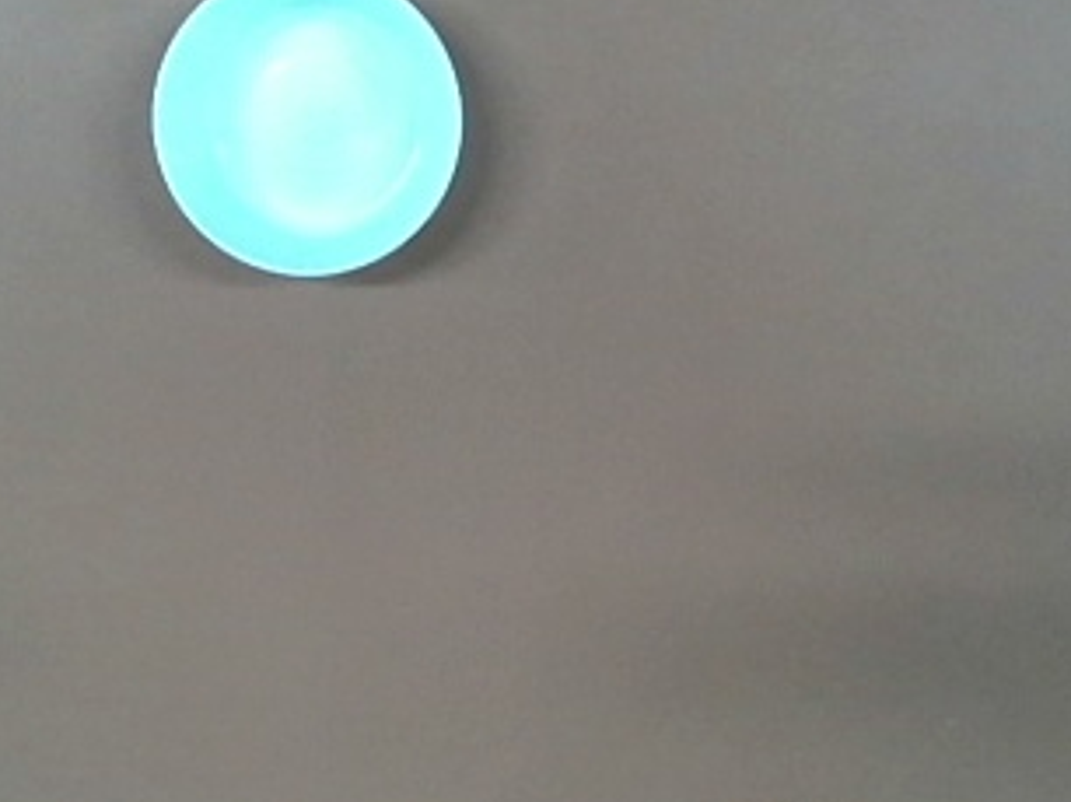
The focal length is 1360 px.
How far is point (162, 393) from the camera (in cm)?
58.6
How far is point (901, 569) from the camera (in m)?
0.587
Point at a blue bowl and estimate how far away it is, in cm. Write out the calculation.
Pixel: (306, 89)
Endpoints: (155, 119), (460, 119)
Size in pixels = 460 − 155 = 305 px
Real size ≈ 12.0 cm
Depth = focal length × real size / size in pixels = 1360 × 12.0 / 305 = 53.5 cm
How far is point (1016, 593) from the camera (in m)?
0.588
